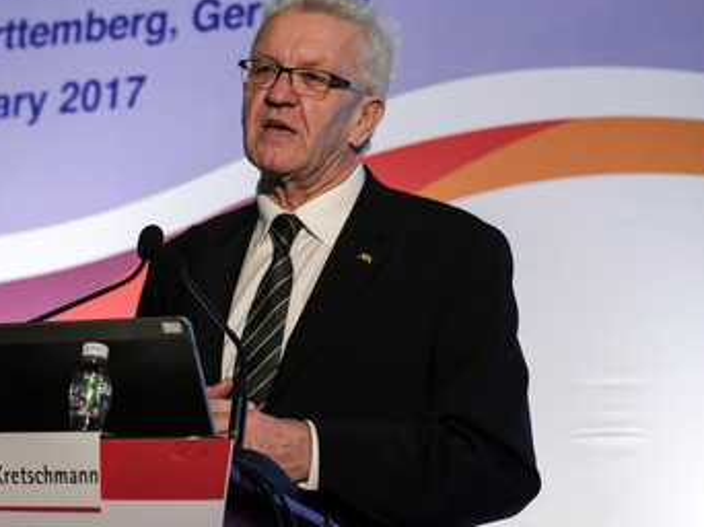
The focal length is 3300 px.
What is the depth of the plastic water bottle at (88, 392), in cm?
460.4
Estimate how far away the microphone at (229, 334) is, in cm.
462.4
